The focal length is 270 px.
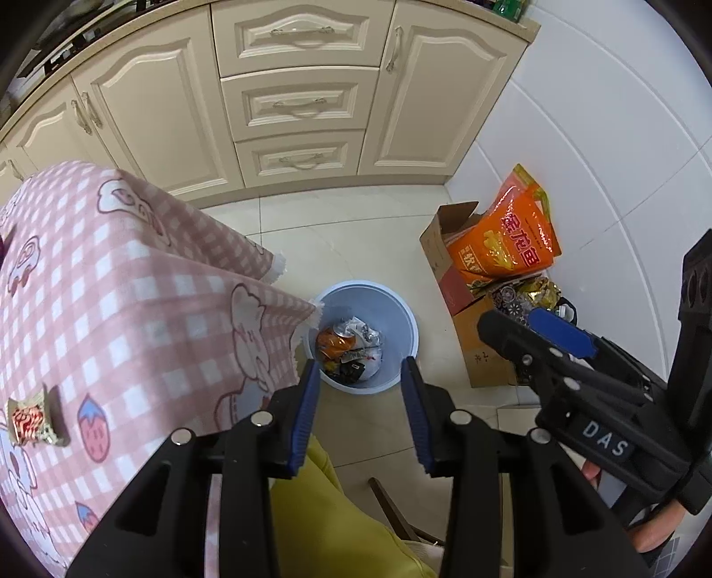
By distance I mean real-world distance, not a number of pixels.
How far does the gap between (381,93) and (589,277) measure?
0.728 meters

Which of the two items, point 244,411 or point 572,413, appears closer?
point 572,413

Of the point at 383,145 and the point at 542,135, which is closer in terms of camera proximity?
the point at 542,135

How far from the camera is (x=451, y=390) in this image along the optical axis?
804mm

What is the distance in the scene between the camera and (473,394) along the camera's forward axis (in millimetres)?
813

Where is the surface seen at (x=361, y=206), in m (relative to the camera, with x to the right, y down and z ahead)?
(0.010, -0.338, 0.980)

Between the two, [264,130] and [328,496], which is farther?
[264,130]

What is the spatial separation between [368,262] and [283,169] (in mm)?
426

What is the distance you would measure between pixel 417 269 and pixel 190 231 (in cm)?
79.0

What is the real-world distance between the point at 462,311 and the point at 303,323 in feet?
1.986

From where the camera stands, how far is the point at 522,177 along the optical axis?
0.607 m

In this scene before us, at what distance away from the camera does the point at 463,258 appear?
2.598 feet

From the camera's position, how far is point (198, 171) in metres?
0.702

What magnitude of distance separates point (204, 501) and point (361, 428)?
0.749 metres

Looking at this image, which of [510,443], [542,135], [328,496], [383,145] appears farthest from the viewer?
[383,145]

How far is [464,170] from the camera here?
92.0 cm

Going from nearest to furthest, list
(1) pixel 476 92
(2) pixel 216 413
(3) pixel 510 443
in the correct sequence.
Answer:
(3) pixel 510 443, (2) pixel 216 413, (1) pixel 476 92

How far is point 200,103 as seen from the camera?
0.481 meters

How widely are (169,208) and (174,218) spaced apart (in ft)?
0.044

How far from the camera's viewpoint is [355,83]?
0.553 metres

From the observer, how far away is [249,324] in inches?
7.46

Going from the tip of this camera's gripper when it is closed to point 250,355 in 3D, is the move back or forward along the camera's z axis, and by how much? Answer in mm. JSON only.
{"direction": "forward", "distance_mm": 35}

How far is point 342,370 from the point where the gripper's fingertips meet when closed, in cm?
63.4

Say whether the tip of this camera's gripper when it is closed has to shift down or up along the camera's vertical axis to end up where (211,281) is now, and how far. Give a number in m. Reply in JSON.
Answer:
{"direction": "up", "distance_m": 0.044}

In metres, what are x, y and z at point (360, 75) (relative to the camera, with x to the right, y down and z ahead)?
(0.005, -0.564, 0.531)

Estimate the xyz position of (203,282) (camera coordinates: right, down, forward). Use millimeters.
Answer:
(-87, -8, 137)

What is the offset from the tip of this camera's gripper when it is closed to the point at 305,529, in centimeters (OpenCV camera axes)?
(-5.8, 22.2, 8.7)
